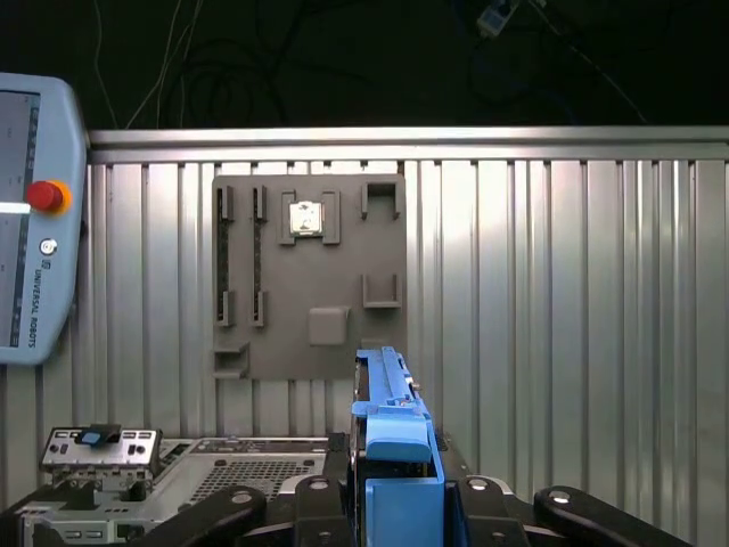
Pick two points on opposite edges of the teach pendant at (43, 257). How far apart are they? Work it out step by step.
Actual size ≈ 29.0 cm
Opposite edges: (43, 76), (43, 360)
Size in the image = 360 - 76 = 284 px
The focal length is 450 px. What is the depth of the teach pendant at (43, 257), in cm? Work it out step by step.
Distance from the camera = focal length · actual size / size in the image = 450 · 29.0 / 284 = 46.0 cm
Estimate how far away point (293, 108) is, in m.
1.331
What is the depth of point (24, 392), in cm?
48.9
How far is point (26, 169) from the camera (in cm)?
45.5
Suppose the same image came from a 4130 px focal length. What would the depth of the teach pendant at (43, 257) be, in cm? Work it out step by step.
Distance from the camera = focal length · actual size / size in the image = 4130 · 29.0 / 284 = 421.7 cm
